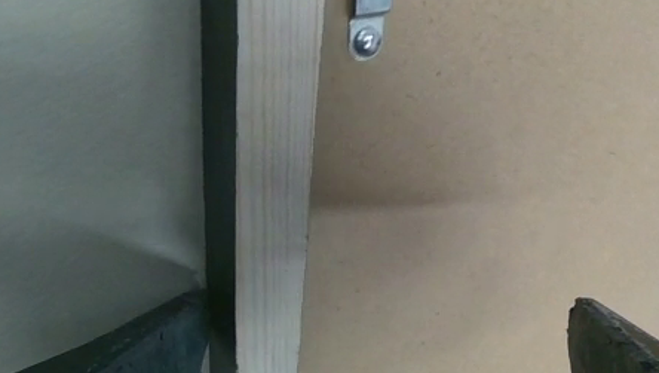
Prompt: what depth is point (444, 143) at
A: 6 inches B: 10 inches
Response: A

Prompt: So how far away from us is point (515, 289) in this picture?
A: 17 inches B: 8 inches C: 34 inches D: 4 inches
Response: B

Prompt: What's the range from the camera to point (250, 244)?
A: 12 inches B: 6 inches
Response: B

